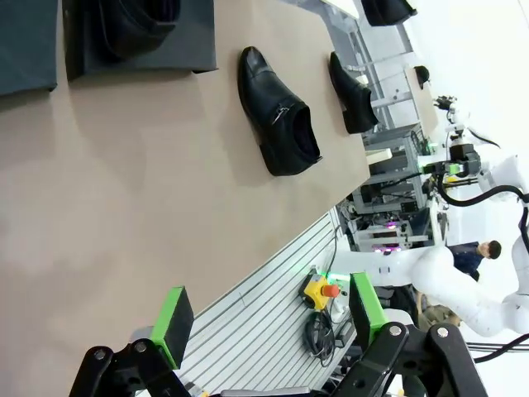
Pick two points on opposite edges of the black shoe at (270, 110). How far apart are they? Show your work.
Physical size ≈ 10.4 cm
Endpoints: (249, 119), (299, 99)
Size in pixels = √((299 − 249)² + (119 − 99)²) = 54 px
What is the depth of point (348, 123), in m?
0.898
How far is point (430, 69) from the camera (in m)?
2.710
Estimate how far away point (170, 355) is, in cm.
10.1
